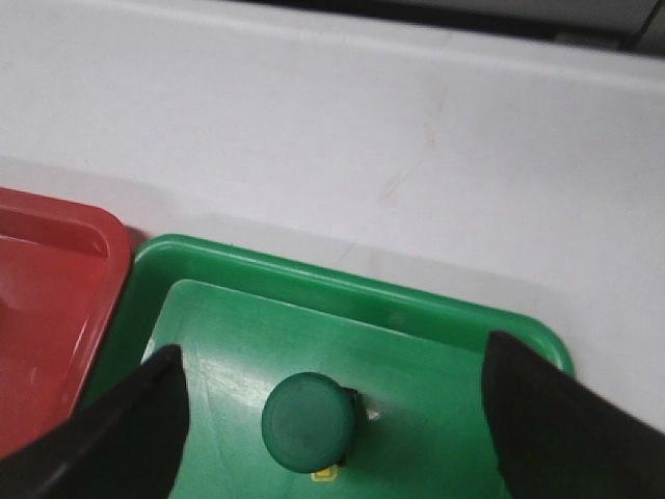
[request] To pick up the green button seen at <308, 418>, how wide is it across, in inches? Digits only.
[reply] 1.5
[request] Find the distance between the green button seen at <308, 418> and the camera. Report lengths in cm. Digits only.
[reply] 21.0
